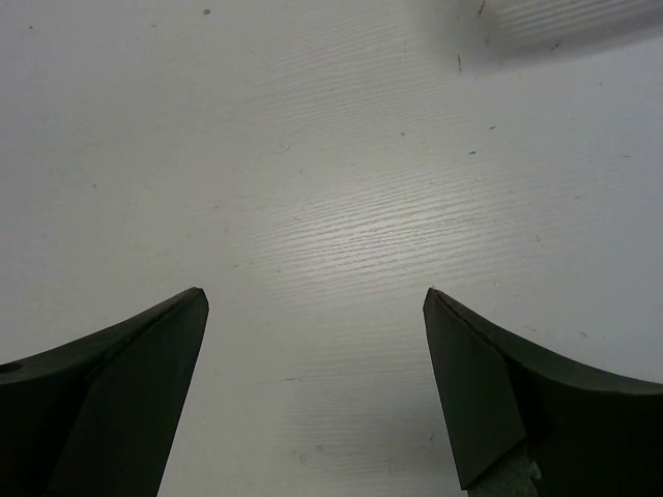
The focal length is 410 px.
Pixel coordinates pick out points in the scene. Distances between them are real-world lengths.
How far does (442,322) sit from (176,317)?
0.082 m

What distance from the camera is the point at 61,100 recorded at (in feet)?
1.278

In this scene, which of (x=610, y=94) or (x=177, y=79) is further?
(x=177, y=79)

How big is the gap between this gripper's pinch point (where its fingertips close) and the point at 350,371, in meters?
0.152

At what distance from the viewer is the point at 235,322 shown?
313 mm

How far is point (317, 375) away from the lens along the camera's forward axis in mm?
291

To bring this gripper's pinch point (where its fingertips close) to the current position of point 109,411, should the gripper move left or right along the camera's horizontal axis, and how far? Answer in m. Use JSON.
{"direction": "left", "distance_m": 0.041}

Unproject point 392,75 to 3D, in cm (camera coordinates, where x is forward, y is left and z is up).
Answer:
(30.4, -4.5, 13.5)

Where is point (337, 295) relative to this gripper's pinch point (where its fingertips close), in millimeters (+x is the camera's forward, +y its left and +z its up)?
(145, -10, -13)

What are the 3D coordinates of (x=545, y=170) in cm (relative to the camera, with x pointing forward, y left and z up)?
(26.8, -14.2, 5.6)

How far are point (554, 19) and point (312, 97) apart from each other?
0.589ft

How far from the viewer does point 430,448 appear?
26.6 cm

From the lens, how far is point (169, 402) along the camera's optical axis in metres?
0.117

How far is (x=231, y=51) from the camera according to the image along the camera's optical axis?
34.5 cm

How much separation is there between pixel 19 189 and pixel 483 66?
0.431 m

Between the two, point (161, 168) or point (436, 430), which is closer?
point (436, 430)

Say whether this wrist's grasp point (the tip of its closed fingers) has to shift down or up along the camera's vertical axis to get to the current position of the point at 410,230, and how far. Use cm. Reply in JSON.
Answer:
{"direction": "up", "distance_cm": 3.4}

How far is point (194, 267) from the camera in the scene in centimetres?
32.8

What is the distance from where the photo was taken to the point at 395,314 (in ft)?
0.925

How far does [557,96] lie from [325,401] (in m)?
0.264

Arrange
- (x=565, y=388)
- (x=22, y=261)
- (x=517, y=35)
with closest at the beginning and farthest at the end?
(x=565, y=388)
(x=517, y=35)
(x=22, y=261)

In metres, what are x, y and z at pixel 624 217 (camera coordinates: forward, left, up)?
(0.253, -0.184, 0.023)

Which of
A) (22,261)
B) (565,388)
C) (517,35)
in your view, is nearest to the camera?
(565,388)

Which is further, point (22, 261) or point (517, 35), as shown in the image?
point (22, 261)

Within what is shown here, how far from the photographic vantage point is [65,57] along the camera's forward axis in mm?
395

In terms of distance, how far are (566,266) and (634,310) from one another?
46mm

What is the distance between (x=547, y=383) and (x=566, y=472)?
0.014 meters
